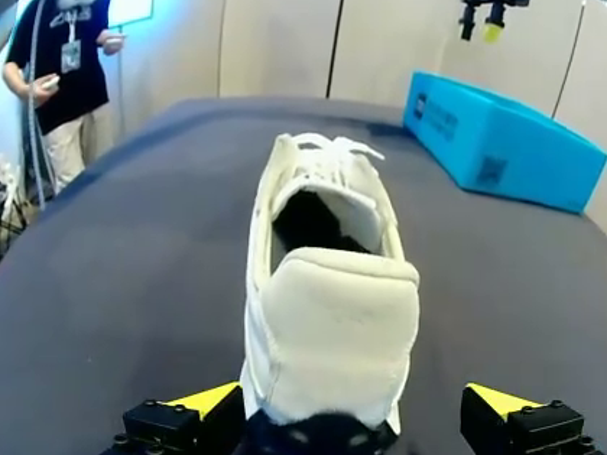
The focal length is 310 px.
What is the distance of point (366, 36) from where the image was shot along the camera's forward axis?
1.387m

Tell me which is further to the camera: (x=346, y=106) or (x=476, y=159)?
(x=346, y=106)

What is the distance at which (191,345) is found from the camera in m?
0.184

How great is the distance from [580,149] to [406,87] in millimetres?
1436

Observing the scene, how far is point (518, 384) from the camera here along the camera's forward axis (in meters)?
0.154

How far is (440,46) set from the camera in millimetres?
1442

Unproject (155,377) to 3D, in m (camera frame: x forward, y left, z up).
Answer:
(0.162, 0.100, -0.089)

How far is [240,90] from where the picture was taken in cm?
176.5

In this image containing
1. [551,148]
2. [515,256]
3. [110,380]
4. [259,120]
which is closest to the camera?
[110,380]

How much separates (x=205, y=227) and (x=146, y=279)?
8.3 cm

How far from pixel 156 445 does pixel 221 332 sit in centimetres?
13.6

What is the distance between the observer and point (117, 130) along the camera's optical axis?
1765 mm

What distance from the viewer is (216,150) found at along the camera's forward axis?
47.4 cm

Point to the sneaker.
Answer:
(328, 299)

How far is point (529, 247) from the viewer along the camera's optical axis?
29.7cm

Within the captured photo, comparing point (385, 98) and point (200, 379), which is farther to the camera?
point (385, 98)

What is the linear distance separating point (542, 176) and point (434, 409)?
429 mm

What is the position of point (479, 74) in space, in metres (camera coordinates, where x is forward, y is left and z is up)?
(1.464, -0.993, 0.991)
